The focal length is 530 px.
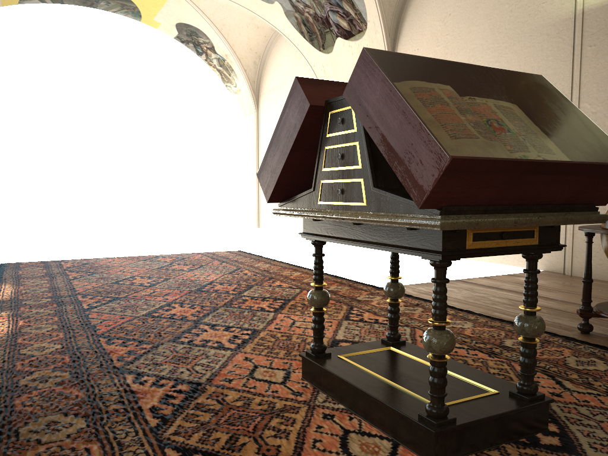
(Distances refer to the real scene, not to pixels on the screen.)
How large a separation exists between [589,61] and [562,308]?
13.7ft

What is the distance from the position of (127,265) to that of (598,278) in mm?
7635

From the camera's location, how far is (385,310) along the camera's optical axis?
5.67 m

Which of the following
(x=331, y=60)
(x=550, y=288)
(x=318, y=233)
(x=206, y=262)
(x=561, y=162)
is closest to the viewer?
(x=561, y=162)

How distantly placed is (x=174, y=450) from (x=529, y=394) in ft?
6.09

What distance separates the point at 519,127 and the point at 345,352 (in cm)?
190

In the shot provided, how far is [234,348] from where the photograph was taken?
14.1 ft

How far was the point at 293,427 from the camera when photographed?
2.85 m

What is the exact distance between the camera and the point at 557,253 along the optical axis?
8.58 m

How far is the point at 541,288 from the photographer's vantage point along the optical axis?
718cm

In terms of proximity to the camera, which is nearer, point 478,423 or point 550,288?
point 478,423

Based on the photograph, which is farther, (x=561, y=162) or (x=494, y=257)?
(x=494, y=257)

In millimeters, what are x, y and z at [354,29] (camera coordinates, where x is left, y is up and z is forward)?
(-1205, 4964, 12496)

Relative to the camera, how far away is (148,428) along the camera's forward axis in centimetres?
284

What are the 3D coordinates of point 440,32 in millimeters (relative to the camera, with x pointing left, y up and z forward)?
(-2792, 4206, 10740)

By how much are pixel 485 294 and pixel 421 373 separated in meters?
3.86

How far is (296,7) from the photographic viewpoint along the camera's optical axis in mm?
13433

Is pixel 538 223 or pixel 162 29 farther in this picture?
pixel 162 29

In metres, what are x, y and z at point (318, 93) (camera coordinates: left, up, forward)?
(-0.08, 0.83, 3.03)

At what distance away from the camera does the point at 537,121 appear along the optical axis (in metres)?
2.53

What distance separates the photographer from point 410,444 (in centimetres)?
260

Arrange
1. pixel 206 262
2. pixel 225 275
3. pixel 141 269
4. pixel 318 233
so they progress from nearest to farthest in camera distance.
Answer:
pixel 318 233
pixel 225 275
pixel 141 269
pixel 206 262

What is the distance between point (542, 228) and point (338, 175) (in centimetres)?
109
